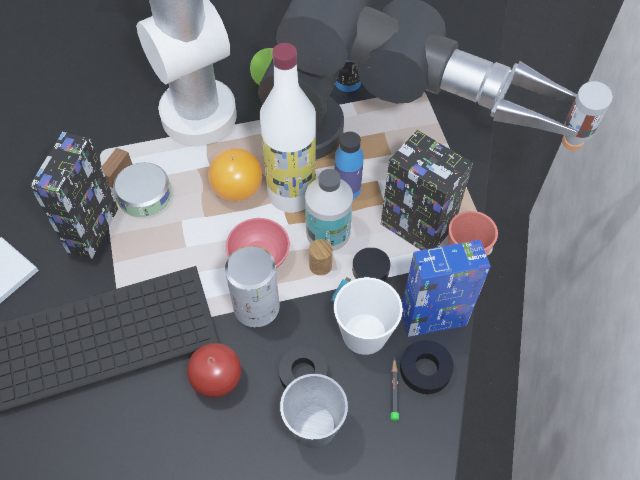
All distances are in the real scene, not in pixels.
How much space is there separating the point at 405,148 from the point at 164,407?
47.5 centimetres

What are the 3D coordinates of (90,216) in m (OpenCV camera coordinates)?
(-0.330, -0.034, 1.071)

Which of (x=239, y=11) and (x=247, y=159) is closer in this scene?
(x=247, y=159)

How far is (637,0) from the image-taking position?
4.429 ft

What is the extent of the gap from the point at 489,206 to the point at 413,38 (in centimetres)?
114.9

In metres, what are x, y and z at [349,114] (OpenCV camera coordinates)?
(0.050, -0.212, 1.259)

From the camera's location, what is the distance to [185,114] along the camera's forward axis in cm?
119.7

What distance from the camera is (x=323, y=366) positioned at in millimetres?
1003

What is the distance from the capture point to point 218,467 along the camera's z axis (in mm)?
952

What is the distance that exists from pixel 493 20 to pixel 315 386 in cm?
80.3

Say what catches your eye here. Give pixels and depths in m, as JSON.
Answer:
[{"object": "cylinder", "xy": [371, 264], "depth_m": 1.083}]

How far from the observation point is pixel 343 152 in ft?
3.55

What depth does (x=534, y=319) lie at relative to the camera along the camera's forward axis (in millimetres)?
1770

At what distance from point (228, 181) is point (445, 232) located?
0.33 metres

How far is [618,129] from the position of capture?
1.33m

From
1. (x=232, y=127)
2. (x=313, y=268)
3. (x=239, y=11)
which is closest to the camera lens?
(x=313, y=268)

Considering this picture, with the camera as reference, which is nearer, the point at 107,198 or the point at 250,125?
the point at 107,198

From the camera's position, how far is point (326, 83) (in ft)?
3.58
